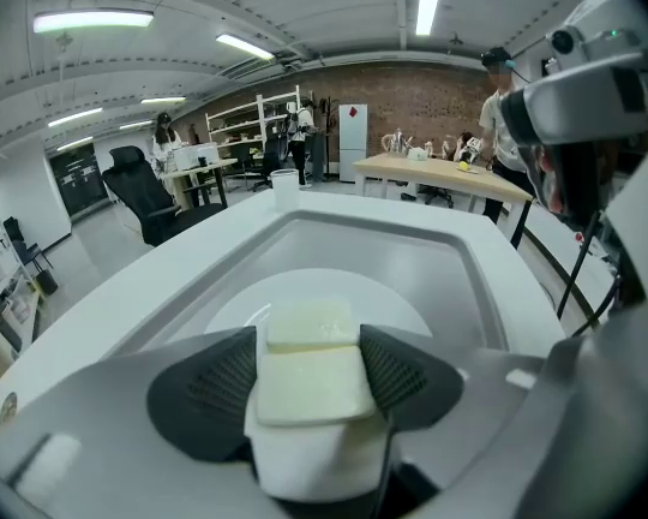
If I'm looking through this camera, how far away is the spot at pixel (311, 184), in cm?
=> 316.5 centimeters
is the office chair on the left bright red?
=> no, it's black
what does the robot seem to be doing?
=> it seems to be picking up or placing a pale, blocky item over a plate.
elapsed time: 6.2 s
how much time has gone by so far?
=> 6.2 s
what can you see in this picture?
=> a gripper holding something pale and blocky, a white plate on a grey tray, a white cup, desks, black chairs, shelves, a fridge and a few people.
